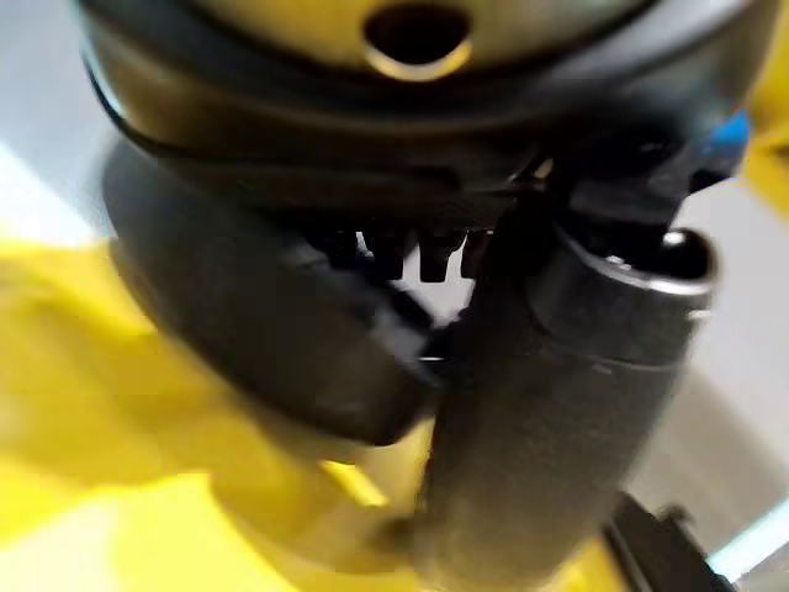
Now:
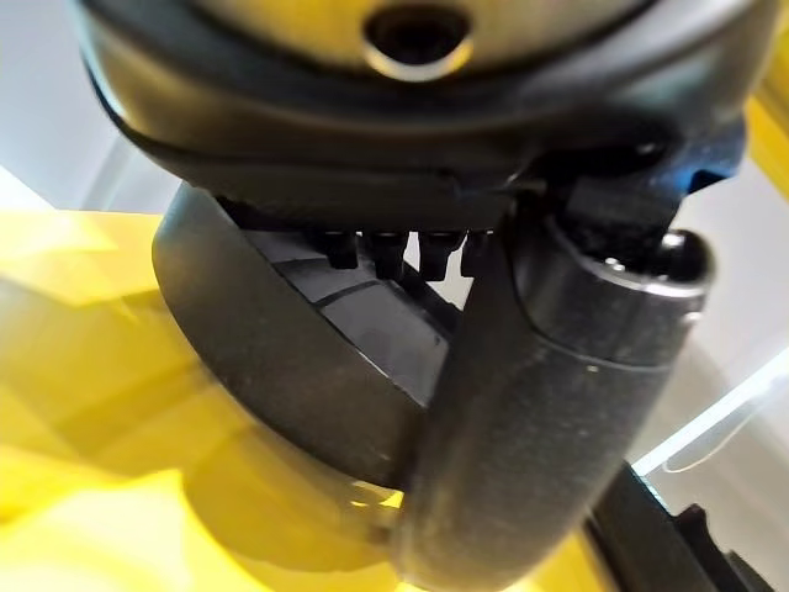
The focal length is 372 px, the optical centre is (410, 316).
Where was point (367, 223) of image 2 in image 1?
on the gripper
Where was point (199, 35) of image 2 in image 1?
on the gripper
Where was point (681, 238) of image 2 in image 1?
on the gripper
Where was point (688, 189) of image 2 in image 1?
on the gripper
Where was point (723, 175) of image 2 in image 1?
on the gripper
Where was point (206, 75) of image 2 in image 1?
on the gripper
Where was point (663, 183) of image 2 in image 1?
on the gripper
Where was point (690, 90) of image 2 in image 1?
on the gripper
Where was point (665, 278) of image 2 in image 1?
on the gripper
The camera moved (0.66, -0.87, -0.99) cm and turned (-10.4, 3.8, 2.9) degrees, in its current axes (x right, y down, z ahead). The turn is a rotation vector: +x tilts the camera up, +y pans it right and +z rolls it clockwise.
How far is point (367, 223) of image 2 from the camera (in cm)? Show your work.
Match in image 1: it moves with the camera, so can't triangulate
Depth ≈ 7.9 cm
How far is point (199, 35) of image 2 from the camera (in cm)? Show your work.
Match in image 1: it moves with the camera, so can't triangulate
Depth ≈ 4.1 cm
